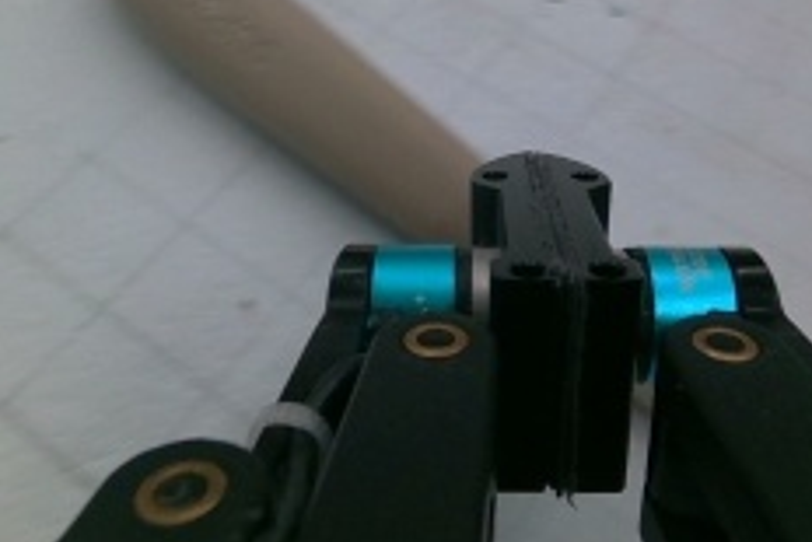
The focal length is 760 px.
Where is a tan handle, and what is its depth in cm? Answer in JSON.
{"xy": [253, 47], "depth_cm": 14.0}
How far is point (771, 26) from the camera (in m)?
0.18
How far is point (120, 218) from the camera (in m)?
0.14
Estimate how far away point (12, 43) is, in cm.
15.4
